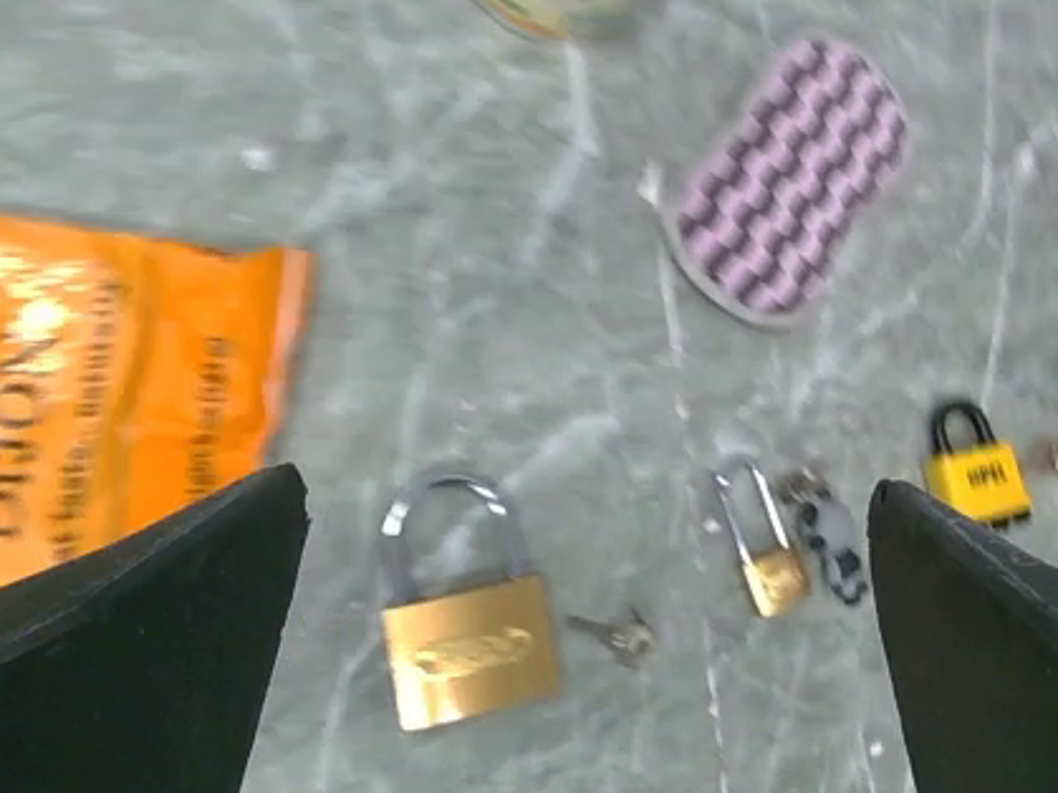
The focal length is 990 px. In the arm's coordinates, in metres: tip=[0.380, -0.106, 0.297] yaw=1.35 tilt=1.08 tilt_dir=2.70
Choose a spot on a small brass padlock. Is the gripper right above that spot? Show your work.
Small brass padlock: at (776, 577)
Where the gripper would land: (360, 518)
Offset right in the image ≈ 0.190 m
Offset up in the image ≈ -0.025 m
Image right, in the arm's axes = (cos(yaw), sin(yaw)) = (cos(1.35), sin(1.35)) = (0.219, 0.976)
Image up, in the arm's axes = (-sin(yaw), cos(yaw)) = (-0.976, 0.219)
Move = offset right × image right + offset up × image up = 0.190 × (0.219, 0.976) + (-0.025) × (-0.976, 0.219) = (0.066, 0.180) m
New position = tip + move = (0.380, -0.106) + (0.066, 0.180) = (0.446, 0.074) m
Length of the move = √(0.066² + 0.180²) = 0.192 m
Lined up (within 0.02 m)? 0.192 ≥ 0.02, so no
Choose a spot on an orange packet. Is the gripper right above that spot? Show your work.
Orange packet: at (41, 385)
Where the gripper would land: (360, 518)
Offset right in the image ≈ -0.118 m
Offset up in the image ≈ 0.045 m
Image right, in the arm's axes = (cos(yaw), sin(yaw)) = (cos(1.35), sin(1.35)) = (0.219, 0.976)
Image up, in the arm's axes = (-sin(yaw), cos(yaw)) = (-0.976, 0.219)
Move = offset right × image right + offset up × image up = -0.118 × (0.219, 0.976) + 0.045 × (-0.976, 0.219) = (-0.070, -0.105) m
New position = tip + move = (0.380, -0.106) + (-0.070, -0.105) = (0.310, -0.211) m
Length of the move = √((-0.070)² + (-0.105)²) = 0.126 m
Lined up (within 0.02 m)? 0.126 ≥ 0.02, so no
